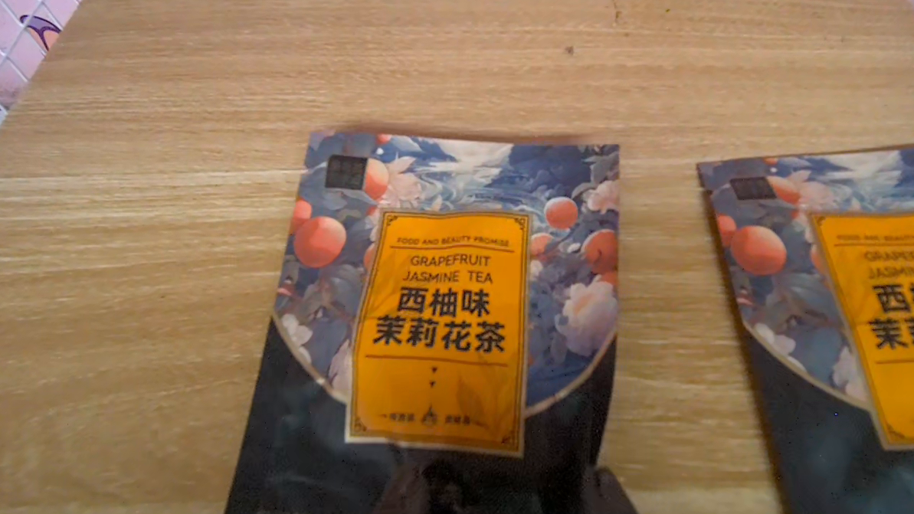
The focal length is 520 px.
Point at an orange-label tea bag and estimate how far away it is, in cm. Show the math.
Position in the image: (437, 391)
Opposite edges: (433, 447), (449, 213)
Span in pixels = sqrt((449 - 433)^2 + (447 - 213)^2) = 235 px
Physical span ≈ 4.9 cm
Depth = focal length * physical span / span in pixels = 520 * 4.9 / 235 = 10.8 cm
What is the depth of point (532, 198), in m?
0.130
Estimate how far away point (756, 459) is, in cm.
10.1
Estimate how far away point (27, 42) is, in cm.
40.6
